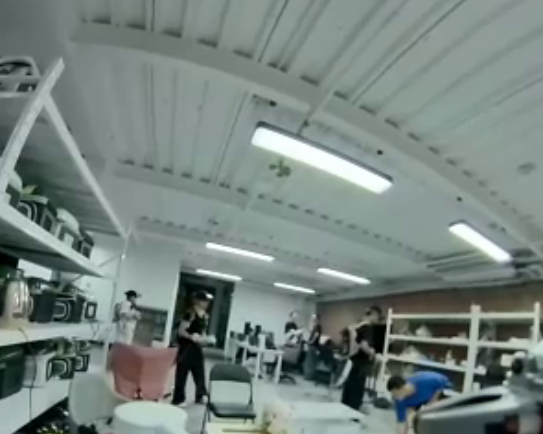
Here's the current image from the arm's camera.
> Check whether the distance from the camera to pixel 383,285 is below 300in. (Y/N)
Y.
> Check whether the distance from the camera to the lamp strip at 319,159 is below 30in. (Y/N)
N.
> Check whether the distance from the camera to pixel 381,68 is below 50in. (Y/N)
N.
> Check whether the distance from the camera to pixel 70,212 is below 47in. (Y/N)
N.
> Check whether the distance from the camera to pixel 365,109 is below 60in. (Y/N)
N.
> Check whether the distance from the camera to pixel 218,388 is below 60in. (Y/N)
N.
